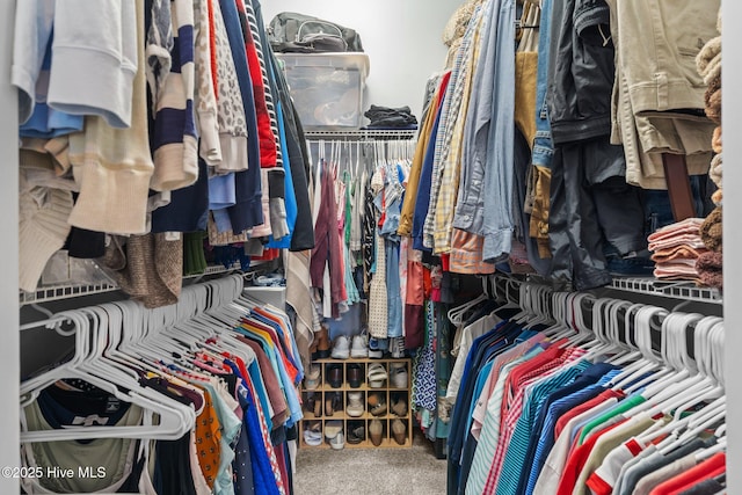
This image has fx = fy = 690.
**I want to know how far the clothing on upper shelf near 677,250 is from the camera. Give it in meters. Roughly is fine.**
1.4 m

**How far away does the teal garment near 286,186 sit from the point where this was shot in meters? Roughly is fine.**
1.9 m

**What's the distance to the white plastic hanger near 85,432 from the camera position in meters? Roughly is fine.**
1.4 m

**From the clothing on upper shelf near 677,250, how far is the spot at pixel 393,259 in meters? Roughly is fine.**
2.2 m

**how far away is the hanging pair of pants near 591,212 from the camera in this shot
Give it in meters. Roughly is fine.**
1.7 m

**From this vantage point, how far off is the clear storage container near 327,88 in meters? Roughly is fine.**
3.8 m

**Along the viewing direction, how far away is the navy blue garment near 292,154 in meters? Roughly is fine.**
1.9 m

